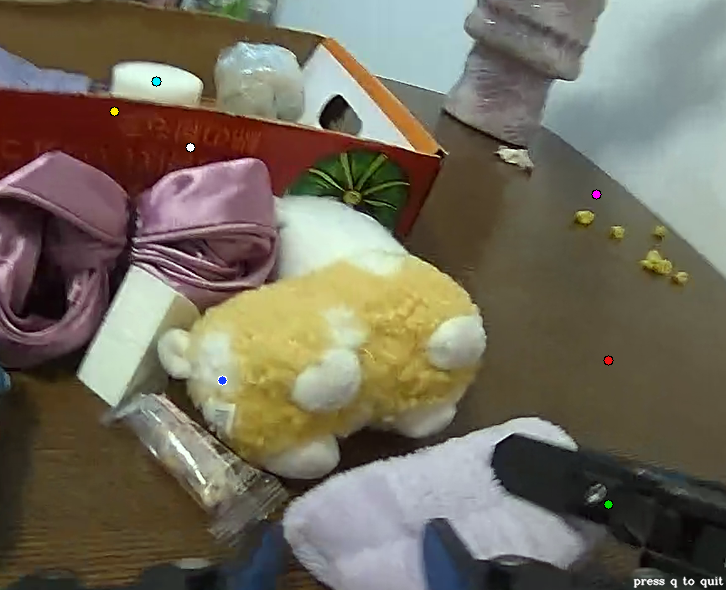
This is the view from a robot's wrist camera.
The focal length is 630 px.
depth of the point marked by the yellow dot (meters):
0.215
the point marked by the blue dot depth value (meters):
0.171
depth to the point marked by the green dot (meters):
0.136
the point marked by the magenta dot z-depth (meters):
0.635
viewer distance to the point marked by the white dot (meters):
0.240
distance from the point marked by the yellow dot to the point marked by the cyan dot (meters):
0.163
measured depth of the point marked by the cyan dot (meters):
0.361
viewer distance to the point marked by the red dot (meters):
0.335
